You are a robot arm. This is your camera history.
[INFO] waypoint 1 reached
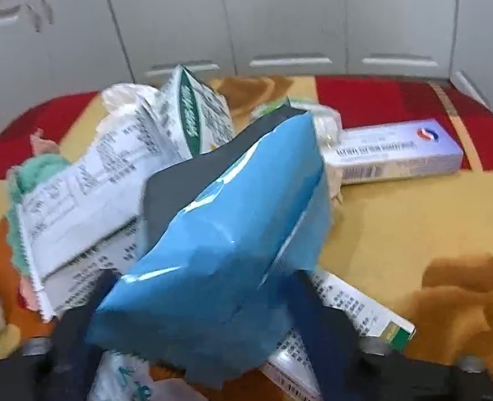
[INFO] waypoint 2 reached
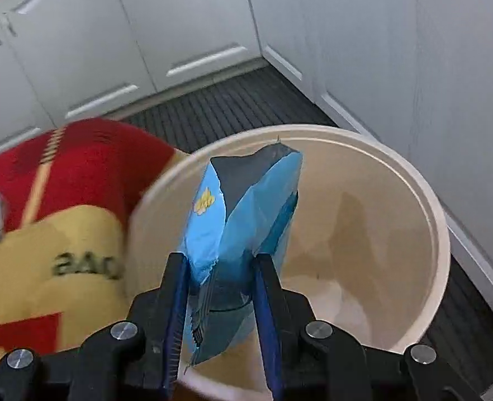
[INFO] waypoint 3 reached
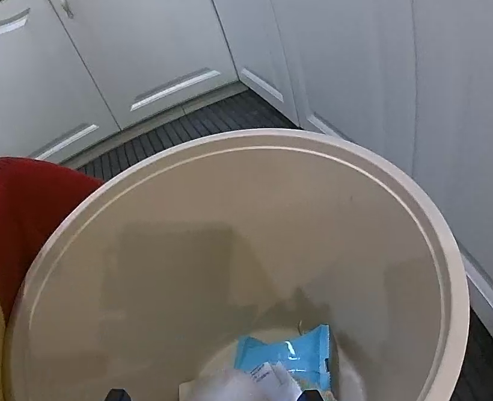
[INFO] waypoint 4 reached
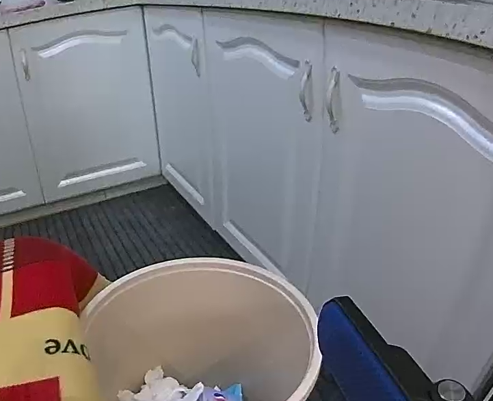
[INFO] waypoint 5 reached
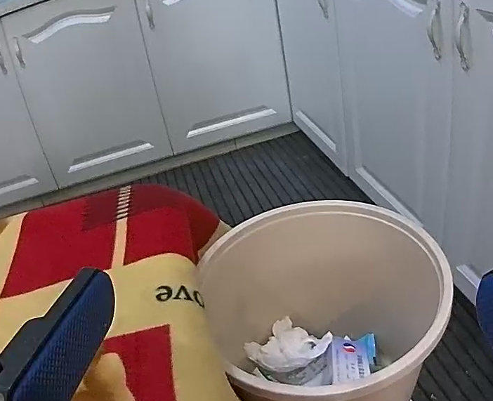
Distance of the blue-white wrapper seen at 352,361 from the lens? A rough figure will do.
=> 484mm.
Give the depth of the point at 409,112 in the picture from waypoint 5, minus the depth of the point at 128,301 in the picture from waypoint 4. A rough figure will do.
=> 319mm.
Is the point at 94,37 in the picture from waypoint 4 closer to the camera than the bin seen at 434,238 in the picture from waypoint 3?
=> No.
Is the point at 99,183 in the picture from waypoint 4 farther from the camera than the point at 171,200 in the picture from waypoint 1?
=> Yes.
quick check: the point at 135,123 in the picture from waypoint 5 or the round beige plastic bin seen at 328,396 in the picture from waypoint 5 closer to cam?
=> The round beige plastic bin seen at 328,396 in the picture from waypoint 5.
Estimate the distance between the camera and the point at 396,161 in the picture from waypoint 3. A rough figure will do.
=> 631mm.
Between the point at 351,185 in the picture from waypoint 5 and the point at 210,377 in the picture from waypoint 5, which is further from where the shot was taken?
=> The point at 351,185 in the picture from waypoint 5.
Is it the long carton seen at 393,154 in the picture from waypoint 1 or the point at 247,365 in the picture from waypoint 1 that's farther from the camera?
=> The long carton seen at 393,154 in the picture from waypoint 1.
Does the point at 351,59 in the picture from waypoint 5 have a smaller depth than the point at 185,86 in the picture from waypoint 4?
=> Yes.
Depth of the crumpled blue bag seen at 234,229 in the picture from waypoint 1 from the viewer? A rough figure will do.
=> 90mm.
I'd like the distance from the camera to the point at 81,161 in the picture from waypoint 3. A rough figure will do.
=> 1303mm.
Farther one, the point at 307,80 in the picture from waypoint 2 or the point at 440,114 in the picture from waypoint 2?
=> The point at 307,80 in the picture from waypoint 2.
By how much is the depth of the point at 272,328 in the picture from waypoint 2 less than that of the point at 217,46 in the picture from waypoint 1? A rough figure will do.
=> 1213mm.
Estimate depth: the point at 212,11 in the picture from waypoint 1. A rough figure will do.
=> 1190mm.
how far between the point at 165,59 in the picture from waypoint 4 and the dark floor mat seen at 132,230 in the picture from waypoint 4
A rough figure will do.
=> 581mm.
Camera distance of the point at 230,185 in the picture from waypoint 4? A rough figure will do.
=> 1137mm.
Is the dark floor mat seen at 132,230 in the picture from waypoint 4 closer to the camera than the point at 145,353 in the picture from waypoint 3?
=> No.
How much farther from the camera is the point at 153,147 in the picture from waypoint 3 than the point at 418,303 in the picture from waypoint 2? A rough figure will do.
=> 1012mm.
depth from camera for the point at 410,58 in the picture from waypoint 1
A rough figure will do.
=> 1230mm.
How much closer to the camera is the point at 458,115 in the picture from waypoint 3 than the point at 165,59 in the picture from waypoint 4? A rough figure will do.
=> 854mm.
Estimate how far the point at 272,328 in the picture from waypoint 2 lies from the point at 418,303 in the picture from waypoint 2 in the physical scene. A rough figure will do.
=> 196mm.
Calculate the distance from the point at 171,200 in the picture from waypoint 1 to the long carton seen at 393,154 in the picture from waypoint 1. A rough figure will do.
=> 171mm.
